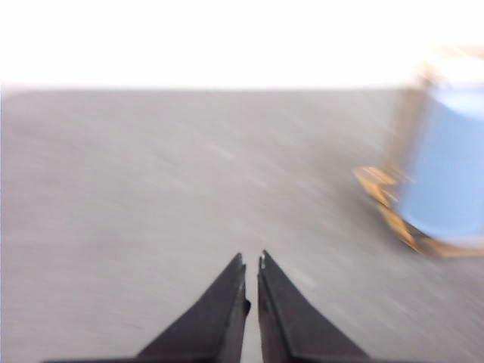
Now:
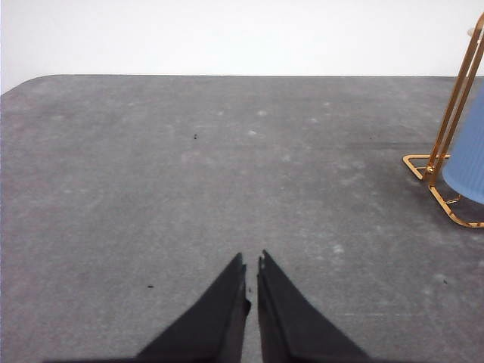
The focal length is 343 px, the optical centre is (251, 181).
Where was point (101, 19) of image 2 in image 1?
[71, 34]
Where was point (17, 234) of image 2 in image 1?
out of view
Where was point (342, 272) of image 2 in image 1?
hidden
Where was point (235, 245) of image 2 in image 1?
[207, 277]
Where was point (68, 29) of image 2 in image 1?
[37, 44]
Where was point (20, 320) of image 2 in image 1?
out of view
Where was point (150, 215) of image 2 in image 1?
[126, 249]
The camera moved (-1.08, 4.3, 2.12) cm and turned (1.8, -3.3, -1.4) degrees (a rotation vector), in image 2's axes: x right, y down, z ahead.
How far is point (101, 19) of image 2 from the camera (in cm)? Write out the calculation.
Match in image 1: (71, 34)
Lens distortion: small
Corrected for the turn = (71, 34) rotated by (-1.8, 3.3, 1.4) degrees = (101, 46)
Shift in y = 46 − 19 = 27 px
Pixels from centre = 46 − 181 = -135 px
Depth = (focal length × move down − pixels from centre × move ahead) / shift = (343 × 4.3 − (-135) × 2.12) / 27 = (1474.9 − (-286.2)) / 27 = 1761.1 / 27 = 65.2 cm
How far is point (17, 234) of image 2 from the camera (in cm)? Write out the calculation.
Match in image 1: out of view, so can't triangulate
Depth ≈ 30.3 cm
